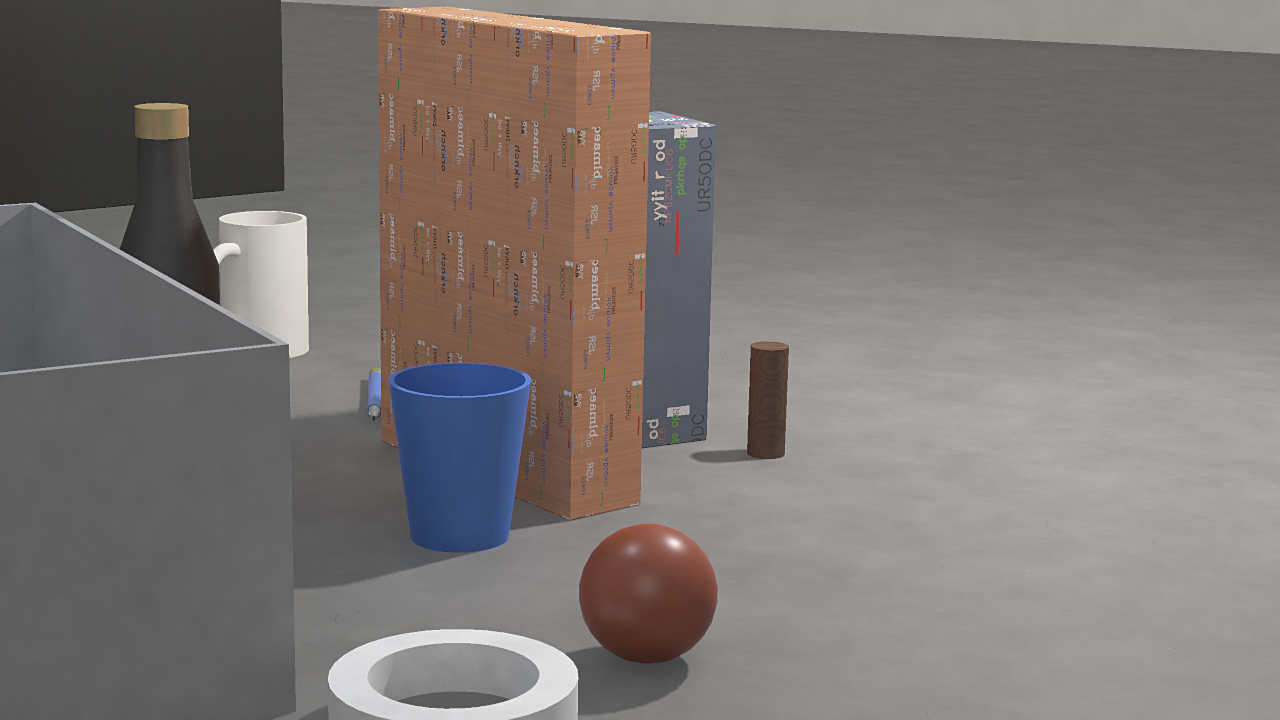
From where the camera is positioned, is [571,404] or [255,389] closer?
[255,389]

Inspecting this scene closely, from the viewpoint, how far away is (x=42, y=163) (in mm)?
1662

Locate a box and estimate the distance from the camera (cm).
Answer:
[521,230], 121.4 cm

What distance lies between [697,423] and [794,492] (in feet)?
0.40

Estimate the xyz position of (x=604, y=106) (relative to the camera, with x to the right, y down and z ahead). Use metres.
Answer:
(-0.020, -0.142, 1.171)

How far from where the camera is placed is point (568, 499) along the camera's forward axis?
1.21 metres

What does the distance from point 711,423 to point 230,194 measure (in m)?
0.56

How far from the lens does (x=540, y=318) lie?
121.1 cm

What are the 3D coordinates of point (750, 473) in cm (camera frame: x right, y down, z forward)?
(7.0, 7.1, 131.6)

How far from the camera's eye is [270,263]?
1560 millimetres

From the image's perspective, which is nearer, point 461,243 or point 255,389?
point 255,389

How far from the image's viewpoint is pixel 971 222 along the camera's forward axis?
223.1 centimetres

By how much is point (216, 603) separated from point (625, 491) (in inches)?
14.70

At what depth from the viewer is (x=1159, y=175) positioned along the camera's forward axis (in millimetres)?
2591

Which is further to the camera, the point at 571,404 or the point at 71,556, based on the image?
the point at 571,404

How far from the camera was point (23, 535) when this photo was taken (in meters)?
0.86

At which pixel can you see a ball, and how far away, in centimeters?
(648, 593), 97.1 centimeters

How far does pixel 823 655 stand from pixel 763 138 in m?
1.88

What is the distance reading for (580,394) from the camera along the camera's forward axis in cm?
120.1
